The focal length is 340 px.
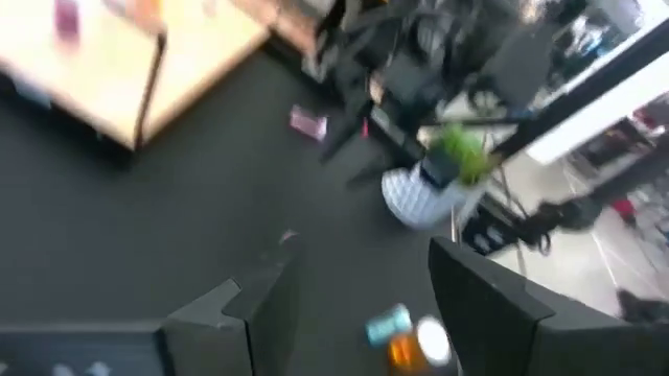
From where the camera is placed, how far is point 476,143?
1.854 ft

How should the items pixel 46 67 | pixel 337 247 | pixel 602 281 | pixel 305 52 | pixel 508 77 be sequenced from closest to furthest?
pixel 508 77
pixel 46 67
pixel 337 247
pixel 305 52
pixel 602 281

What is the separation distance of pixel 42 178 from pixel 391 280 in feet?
1.442

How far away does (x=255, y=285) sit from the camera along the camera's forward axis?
7.1 centimetres

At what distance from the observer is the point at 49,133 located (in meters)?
0.349

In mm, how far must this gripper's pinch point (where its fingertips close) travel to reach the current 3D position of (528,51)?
290

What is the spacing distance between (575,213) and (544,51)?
23.62 inches

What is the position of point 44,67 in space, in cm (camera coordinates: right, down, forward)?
(-29.5, -12.5, 33.7)

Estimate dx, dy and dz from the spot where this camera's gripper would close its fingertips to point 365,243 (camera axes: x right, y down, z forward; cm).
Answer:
(3.3, 6.3, 41.6)

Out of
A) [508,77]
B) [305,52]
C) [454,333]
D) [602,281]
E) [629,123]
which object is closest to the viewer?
[454,333]

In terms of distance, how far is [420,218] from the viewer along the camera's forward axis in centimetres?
59.9

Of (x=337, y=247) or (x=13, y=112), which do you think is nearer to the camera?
(x=13, y=112)

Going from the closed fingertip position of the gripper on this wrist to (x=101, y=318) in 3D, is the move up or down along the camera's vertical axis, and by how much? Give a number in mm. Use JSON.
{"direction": "down", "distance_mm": 91}

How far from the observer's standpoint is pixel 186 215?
38.5cm

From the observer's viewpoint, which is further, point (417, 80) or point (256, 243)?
point (256, 243)

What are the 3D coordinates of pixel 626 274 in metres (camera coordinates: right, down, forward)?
(3.047, 0.876, 3.526)

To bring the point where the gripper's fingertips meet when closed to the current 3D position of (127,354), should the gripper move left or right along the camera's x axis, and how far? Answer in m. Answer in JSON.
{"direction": "left", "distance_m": 0.033}

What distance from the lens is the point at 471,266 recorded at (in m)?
0.081

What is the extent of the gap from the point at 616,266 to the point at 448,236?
3.949 meters

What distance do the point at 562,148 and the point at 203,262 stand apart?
4500 millimetres

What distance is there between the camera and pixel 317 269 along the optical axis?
44.8 cm

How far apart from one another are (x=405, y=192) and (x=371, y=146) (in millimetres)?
151

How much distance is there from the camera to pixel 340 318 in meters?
0.427

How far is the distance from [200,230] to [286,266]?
0.337m

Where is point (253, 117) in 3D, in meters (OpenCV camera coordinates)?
(-0.134, -0.117, 0.539)

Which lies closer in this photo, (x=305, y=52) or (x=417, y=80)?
(x=417, y=80)

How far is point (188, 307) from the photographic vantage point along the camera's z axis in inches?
2.49
